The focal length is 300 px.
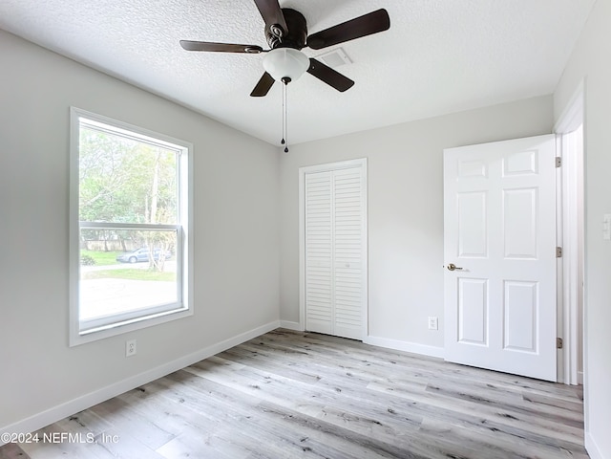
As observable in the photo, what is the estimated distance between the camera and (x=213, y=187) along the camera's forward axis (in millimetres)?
3219

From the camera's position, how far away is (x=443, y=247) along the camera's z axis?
3072mm

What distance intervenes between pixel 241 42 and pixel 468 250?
102 inches

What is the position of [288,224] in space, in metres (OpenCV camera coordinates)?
(-0.23, -0.07, 4.14)

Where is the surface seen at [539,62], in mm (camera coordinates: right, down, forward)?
(1672, -1189, 2174)

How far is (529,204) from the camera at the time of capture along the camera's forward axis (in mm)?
2645

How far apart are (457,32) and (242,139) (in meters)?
2.43

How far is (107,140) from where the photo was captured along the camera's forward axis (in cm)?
240

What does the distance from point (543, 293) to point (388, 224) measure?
150 cm

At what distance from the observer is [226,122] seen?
131 inches

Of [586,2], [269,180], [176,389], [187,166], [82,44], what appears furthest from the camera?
[269,180]

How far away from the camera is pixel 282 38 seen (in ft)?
5.04

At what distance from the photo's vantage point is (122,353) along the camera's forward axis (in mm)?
2420

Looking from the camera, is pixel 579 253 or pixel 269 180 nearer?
pixel 579 253

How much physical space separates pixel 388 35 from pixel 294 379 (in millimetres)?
2686

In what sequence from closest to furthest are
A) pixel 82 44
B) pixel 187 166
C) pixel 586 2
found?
1. pixel 586 2
2. pixel 82 44
3. pixel 187 166

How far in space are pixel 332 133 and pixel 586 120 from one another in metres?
2.37

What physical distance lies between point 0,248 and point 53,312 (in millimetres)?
512

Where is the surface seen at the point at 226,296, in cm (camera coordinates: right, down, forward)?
(-87, 75, 338)

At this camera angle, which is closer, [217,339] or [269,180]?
[217,339]

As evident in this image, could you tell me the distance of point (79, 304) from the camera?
2.18m

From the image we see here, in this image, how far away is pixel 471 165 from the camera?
2.89m
